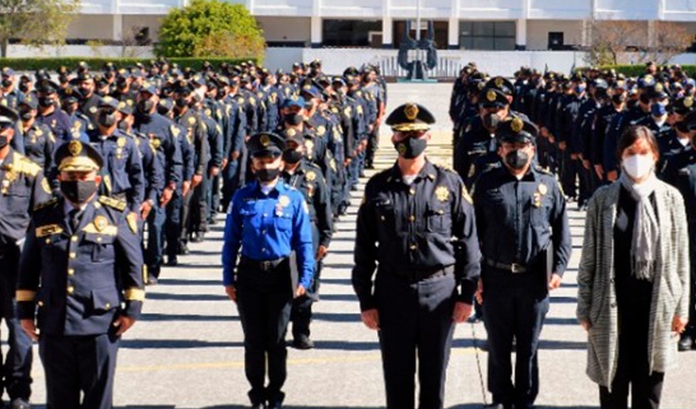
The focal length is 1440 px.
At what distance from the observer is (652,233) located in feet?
24.0

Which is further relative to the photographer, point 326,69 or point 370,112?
point 326,69

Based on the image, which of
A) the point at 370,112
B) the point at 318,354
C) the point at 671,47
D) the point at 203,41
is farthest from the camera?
the point at 671,47

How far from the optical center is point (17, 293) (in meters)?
8.04

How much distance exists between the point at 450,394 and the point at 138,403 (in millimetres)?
2070

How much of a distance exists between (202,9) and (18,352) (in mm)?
59840

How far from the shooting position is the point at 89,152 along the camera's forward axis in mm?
9149

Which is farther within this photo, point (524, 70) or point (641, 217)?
point (524, 70)

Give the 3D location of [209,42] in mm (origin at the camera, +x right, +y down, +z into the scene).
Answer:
(-6298, -7390, 65661)

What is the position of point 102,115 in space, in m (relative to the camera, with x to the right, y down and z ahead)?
(-2.18, -0.79, 12.84)

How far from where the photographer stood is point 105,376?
7818 mm

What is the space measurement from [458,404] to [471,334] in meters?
2.32

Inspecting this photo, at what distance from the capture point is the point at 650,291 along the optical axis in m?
7.34

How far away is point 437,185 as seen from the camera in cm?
788

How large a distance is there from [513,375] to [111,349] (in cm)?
282

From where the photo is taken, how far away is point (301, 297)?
9256 millimetres

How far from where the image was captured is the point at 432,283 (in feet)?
25.5

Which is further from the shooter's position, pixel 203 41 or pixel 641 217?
pixel 203 41

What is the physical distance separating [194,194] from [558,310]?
18.4 feet

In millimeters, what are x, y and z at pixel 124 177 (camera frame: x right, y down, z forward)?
(-2005, -242, 12972)

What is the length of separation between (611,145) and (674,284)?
816 cm

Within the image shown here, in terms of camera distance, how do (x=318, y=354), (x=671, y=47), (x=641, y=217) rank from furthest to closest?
(x=671, y=47) > (x=318, y=354) > (x=641, y=217)

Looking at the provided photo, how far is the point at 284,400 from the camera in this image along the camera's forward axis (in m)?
9.46
